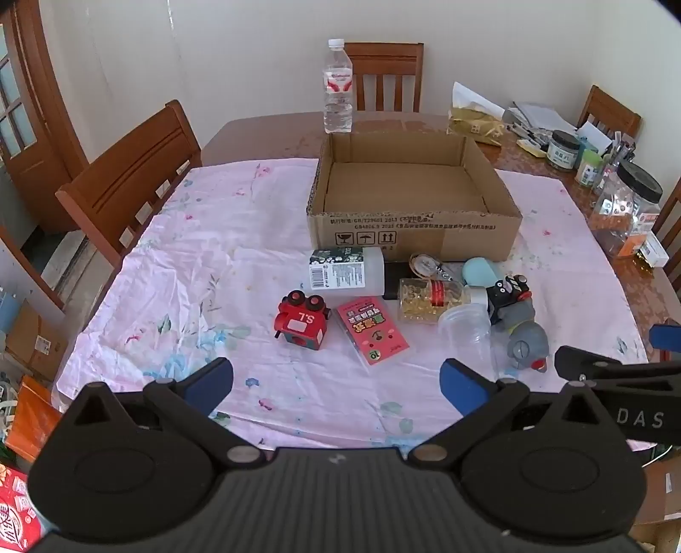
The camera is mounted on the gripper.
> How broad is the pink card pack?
around 4.8 cm
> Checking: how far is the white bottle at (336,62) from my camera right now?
around 51.8 cm
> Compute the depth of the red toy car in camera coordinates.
around 30.5 cm
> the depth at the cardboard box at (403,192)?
around 46.1 cm
